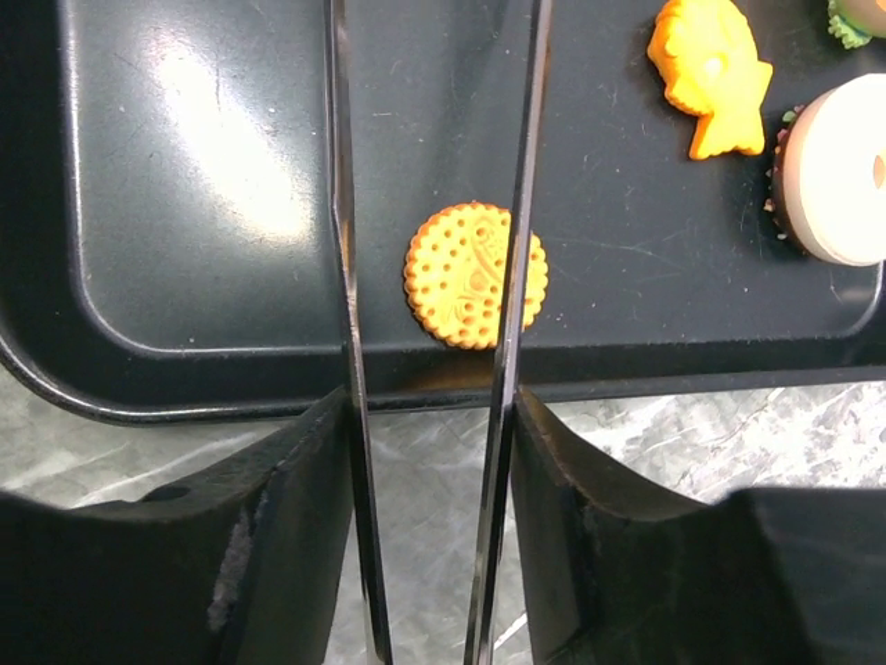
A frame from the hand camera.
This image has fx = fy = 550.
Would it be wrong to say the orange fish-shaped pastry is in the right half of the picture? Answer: no
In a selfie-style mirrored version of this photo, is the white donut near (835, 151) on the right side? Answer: no
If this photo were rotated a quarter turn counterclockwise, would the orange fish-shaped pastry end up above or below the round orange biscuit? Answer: above
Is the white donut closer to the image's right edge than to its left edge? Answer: yes
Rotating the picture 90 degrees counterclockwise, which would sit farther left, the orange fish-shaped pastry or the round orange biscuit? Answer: the orange fish-shaped pastry
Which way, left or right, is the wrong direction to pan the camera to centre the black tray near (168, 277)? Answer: right
